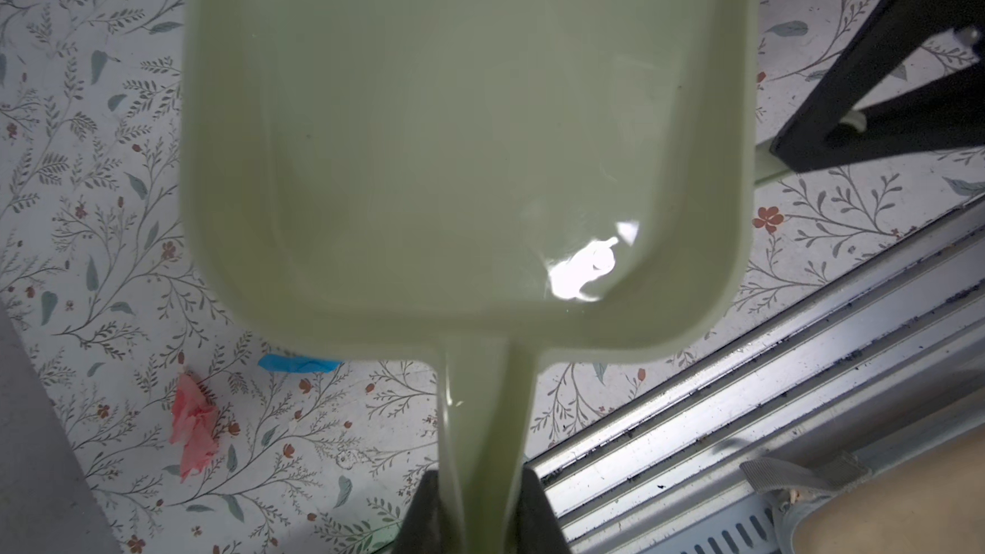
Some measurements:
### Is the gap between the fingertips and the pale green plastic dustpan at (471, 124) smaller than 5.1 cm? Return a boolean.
false

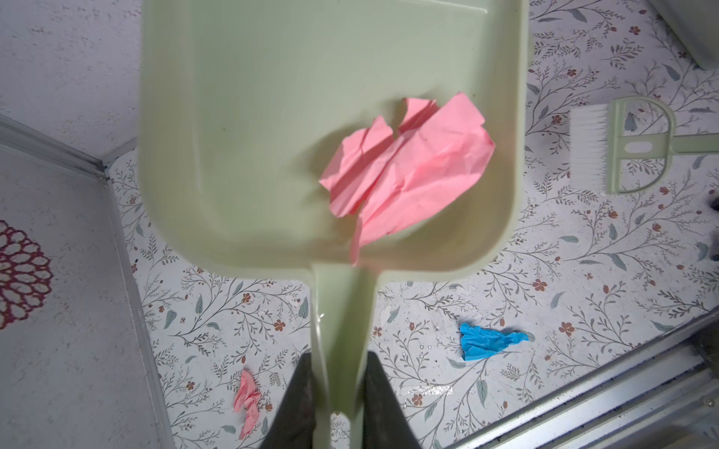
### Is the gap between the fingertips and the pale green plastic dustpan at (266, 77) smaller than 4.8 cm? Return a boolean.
false

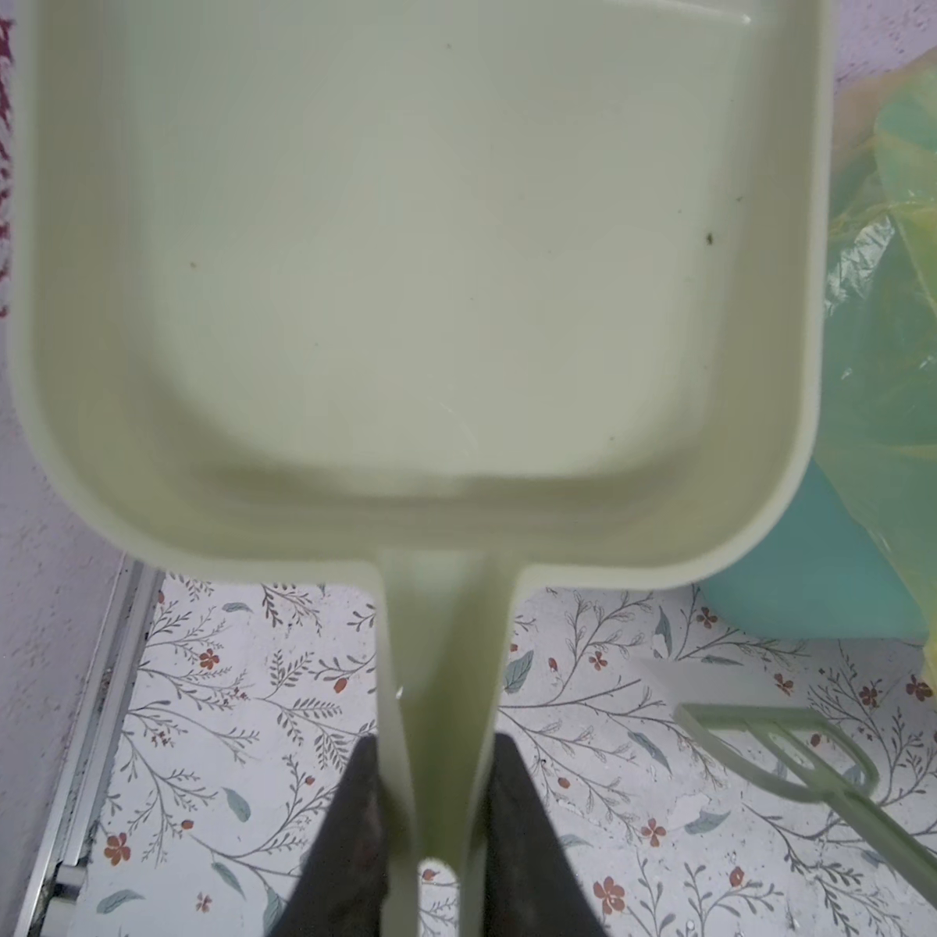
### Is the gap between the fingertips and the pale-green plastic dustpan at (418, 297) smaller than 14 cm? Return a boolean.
true

